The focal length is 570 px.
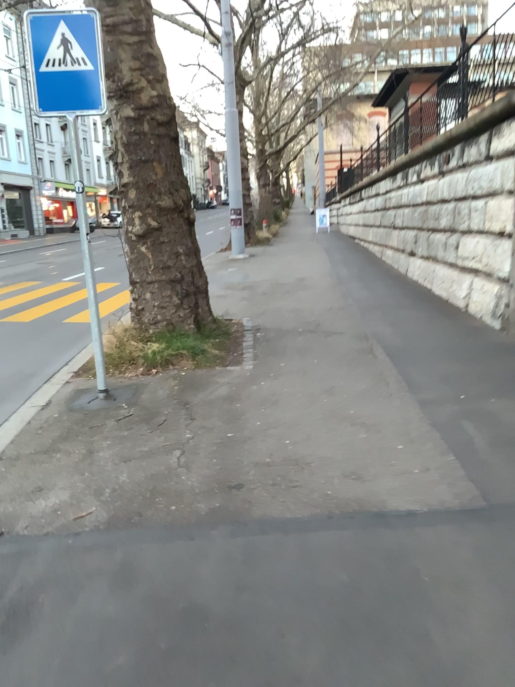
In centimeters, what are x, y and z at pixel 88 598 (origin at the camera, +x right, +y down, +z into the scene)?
(-67, 105, 229)

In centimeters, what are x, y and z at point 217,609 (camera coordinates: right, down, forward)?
(-15, 103, 216)

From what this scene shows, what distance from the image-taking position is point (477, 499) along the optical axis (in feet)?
9.09

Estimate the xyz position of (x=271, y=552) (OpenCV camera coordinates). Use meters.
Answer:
(0.06, 0.95, 2.50)

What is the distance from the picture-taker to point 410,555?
2.38m

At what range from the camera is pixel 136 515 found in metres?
2.93

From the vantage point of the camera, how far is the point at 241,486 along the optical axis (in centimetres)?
314

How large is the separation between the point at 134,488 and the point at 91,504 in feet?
0.81

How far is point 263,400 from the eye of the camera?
14.7ft

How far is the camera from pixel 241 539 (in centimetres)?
262

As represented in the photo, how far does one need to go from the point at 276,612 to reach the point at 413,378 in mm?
2818

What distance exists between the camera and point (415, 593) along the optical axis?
2.16 m

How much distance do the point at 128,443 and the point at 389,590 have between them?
84.9 inches

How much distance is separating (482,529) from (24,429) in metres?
3.21

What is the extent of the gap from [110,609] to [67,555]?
51cm

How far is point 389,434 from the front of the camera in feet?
11.8

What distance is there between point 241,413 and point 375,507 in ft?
5.33

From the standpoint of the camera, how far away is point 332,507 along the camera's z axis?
2.83 meters
